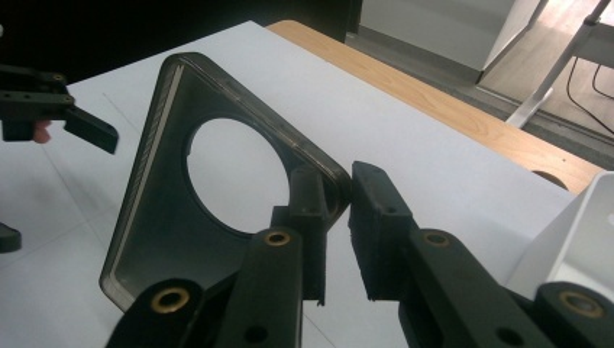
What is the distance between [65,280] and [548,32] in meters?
2.835

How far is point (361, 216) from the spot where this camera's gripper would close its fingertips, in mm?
24

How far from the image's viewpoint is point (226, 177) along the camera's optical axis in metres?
0.348

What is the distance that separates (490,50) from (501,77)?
26.5cm

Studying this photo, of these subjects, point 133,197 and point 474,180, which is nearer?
point 133,197

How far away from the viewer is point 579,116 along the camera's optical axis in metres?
1.507

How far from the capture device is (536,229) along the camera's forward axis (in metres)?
0.314

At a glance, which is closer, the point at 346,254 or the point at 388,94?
the point at 346,254

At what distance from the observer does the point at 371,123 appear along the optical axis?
16.34 inches

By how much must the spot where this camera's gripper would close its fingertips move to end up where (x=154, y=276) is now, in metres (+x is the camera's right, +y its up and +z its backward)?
(-0.089, -0.047, -0.052)

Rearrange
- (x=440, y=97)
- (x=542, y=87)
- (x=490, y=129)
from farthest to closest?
(x=542, y=87) > (x=440, y=97) > (x=490, y=129)

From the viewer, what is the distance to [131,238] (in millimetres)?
160

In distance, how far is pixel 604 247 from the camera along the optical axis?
247 millimetres

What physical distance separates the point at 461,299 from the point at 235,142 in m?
0.355

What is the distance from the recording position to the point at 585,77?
1733 mm

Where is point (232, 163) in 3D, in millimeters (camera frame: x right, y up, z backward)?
(-85, 12, -363)

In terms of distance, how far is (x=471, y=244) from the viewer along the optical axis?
302 millimetres

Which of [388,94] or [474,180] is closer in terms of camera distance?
[474,180]

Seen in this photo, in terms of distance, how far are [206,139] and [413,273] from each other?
356 millimetres

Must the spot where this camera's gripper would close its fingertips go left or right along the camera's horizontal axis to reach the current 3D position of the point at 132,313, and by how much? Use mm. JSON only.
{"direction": "left", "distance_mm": 38}

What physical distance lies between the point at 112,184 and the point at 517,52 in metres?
2.332

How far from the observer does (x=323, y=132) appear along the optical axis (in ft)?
1.314

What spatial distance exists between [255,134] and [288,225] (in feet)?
1.082

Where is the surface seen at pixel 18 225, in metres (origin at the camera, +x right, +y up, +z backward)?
(-0.277, -0.050, -0.300)

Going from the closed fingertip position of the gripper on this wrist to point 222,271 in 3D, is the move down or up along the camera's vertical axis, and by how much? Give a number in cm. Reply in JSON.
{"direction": "down", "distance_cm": 4.1}

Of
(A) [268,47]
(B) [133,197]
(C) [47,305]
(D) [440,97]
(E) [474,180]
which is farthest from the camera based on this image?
(A) [268,47]

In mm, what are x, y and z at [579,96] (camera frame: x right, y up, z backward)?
(1416, 399, -1618)
